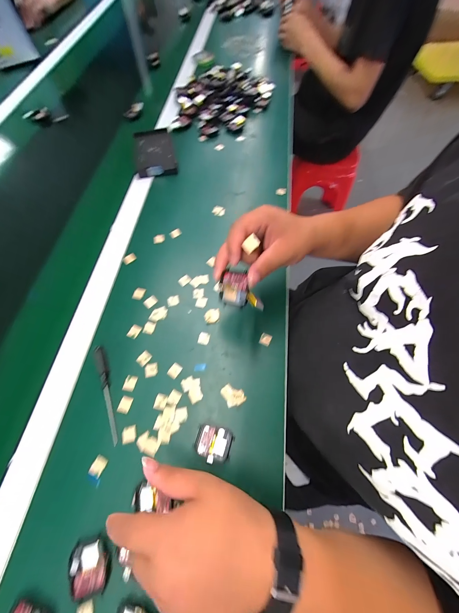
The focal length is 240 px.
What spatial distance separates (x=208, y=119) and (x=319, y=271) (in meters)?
0.47

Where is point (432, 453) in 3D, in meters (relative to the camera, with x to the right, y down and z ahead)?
(0.147, 0.107, 0.176)

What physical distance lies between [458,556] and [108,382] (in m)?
0.37

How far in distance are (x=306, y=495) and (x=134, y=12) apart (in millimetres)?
1947

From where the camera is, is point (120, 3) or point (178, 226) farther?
point (120, 3)

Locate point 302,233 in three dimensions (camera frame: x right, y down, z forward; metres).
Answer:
(0.092, -0.091, 0.302)

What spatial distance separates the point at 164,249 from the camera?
563 millimetres

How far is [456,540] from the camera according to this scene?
0.16 meters

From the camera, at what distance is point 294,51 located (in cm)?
80.5

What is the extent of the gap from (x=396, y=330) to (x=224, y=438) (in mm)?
235

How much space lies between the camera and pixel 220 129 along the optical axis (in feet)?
1.99

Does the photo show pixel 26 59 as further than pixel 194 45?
No

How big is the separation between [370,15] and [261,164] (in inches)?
19.57

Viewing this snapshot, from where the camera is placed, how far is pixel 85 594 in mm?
249

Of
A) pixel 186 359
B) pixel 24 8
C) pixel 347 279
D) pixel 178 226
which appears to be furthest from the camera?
pixel 24 8

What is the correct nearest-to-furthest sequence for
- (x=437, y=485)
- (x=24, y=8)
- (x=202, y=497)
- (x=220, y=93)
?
(x=437, y=485)
(x=202, y=497)
(x=220, y=93)
(x=24, y=8)

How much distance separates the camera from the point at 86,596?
249 millimetres

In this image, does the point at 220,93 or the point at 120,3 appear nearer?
the point at 220,93

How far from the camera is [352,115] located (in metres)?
0.81

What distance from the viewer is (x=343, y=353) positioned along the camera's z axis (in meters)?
0.28

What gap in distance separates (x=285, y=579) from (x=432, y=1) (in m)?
1.16

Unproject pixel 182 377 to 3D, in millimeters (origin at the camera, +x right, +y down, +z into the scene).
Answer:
(-68, 102, 349)

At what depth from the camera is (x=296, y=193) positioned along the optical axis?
1127 mm
